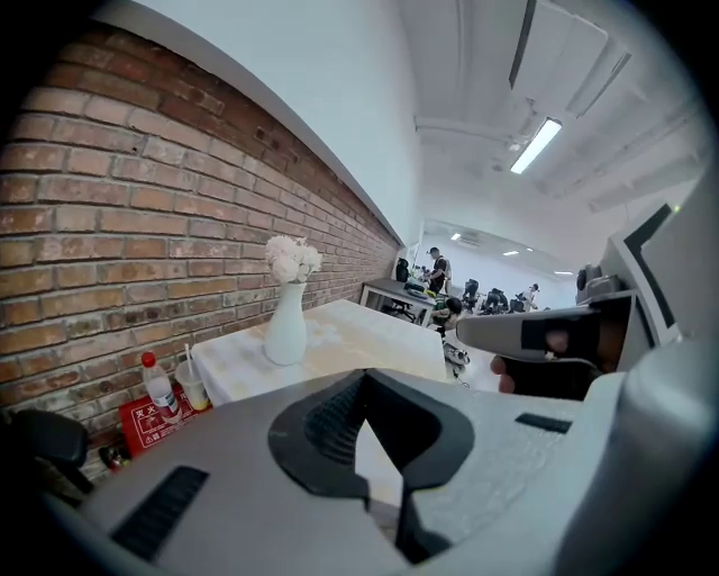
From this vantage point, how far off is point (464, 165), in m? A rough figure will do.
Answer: 2.47 metres
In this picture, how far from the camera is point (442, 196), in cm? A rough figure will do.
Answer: 297 centimetres
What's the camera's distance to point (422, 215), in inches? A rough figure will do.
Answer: 125 inches
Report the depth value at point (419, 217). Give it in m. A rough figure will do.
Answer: 3.28 metres
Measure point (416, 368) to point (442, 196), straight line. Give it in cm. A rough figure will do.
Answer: 353 centimetres
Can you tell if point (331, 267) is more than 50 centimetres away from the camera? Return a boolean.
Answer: true
